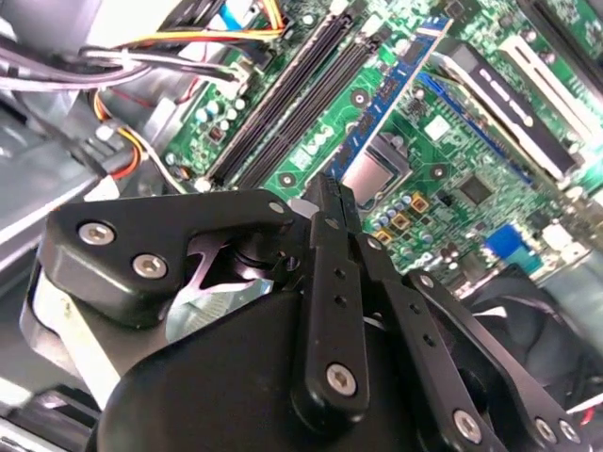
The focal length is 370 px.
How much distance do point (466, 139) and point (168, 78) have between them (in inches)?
8.27

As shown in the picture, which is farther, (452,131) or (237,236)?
(452,131)

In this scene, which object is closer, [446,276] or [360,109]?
[360,109]

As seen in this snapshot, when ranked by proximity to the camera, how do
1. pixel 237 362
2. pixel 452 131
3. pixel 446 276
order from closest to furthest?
pixel 237 362 < pixel 452 131 < pixel 446 276

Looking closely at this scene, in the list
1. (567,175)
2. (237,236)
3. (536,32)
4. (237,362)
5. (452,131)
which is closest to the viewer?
(237,362)

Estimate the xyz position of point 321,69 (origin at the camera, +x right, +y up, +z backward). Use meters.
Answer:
(0.013, 0.096, -0.233)

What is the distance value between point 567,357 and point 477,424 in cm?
14.3

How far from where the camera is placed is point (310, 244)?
108mm

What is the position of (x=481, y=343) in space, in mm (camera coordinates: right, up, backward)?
(50, -33, -103)

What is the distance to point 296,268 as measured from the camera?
0.364 feet

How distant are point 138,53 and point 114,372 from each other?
0.573 ft

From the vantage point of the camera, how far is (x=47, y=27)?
0.825ft

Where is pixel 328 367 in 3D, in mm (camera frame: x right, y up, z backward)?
(5, -26, -67)

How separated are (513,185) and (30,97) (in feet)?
1.029

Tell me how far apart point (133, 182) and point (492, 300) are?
0.895 ft

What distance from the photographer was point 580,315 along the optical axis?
0.687ft

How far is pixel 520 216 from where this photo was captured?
0.885 feet

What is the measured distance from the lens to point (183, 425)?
5.4 centimetres

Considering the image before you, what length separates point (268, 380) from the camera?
6.7 cm

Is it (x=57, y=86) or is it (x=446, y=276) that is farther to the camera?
(x=446, y=276)

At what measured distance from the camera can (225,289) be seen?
11.1 cm

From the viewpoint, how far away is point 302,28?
0.736 ft
